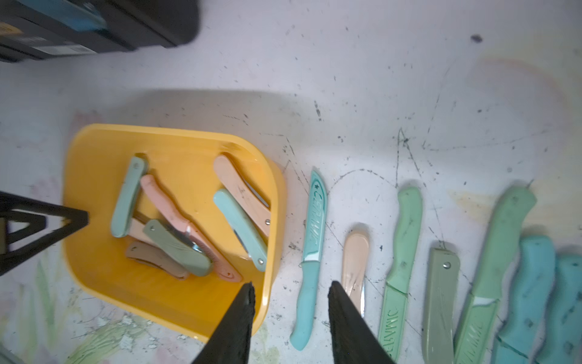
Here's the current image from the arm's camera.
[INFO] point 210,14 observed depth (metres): 0.24
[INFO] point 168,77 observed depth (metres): 0.26
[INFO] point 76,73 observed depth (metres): 0.30
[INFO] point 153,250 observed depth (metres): 0.25
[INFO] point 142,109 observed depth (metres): 0.27
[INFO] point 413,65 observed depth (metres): 0.18
